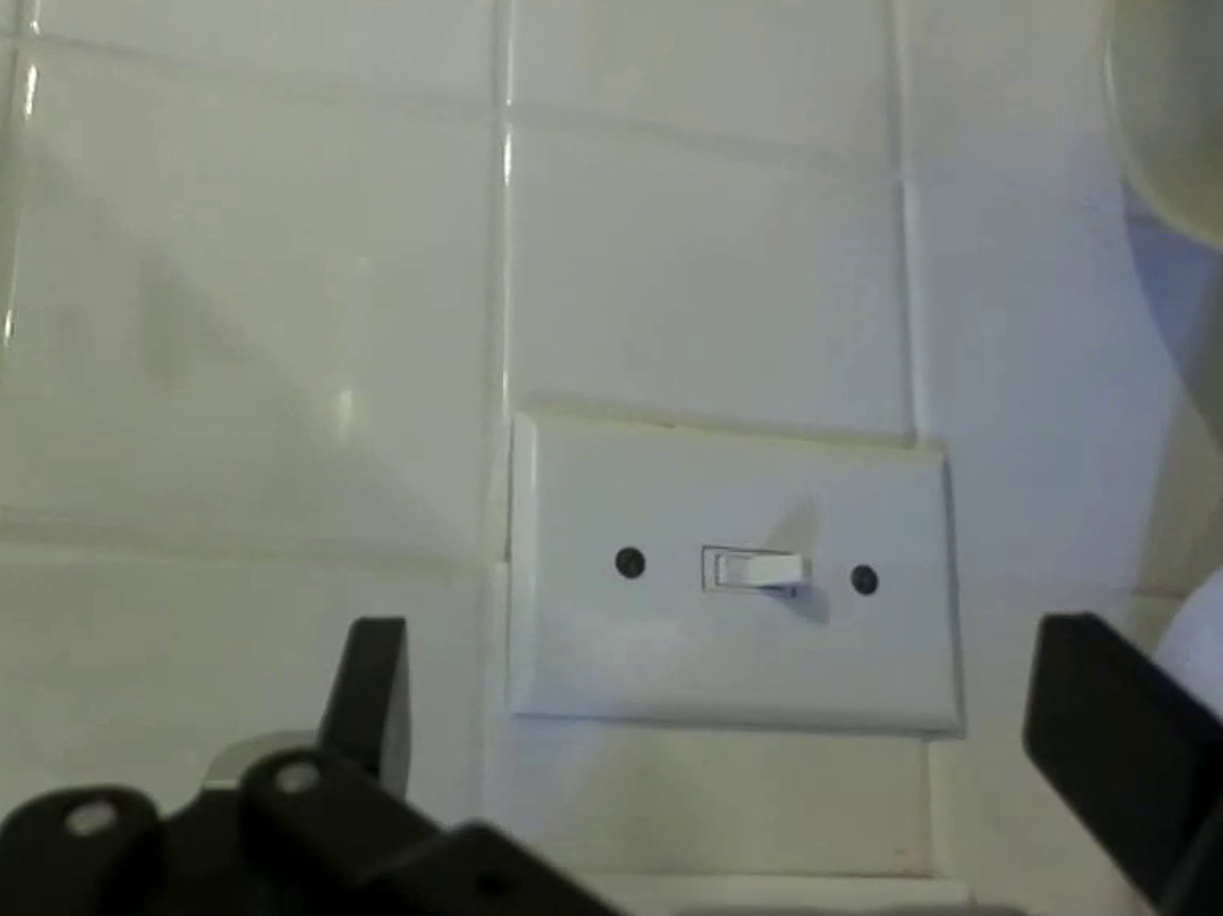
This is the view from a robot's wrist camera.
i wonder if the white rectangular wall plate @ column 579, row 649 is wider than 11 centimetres no
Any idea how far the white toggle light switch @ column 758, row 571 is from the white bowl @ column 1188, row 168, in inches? Estimated: 6.1 inches.
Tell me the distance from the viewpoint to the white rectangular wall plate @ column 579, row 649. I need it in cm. The depth is 26.0 centimetres.
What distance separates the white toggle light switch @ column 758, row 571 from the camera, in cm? 27.3 centimetres, roughly.
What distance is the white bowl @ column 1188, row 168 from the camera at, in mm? 295 millimetres from the camera.
